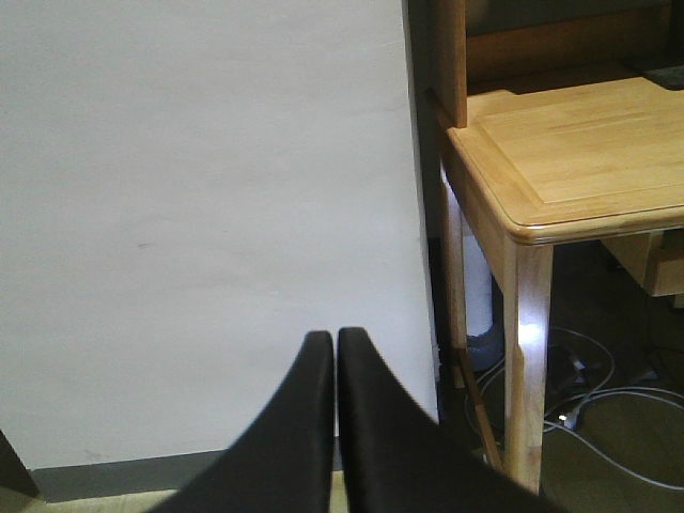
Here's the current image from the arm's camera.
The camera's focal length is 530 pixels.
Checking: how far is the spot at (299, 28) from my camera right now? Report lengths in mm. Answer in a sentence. I'd estimate 704 millimeters.
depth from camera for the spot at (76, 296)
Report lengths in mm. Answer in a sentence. I'd say 919 millimeters.
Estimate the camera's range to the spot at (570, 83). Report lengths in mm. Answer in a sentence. That's 862 millimeters.
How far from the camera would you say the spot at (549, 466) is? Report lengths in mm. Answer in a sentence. The depth is 1108 millimeters.
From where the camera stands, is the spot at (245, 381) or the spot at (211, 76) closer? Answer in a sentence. I'd say the spot at (211, 76).
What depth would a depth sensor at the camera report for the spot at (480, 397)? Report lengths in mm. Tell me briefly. 1125 millimeters.
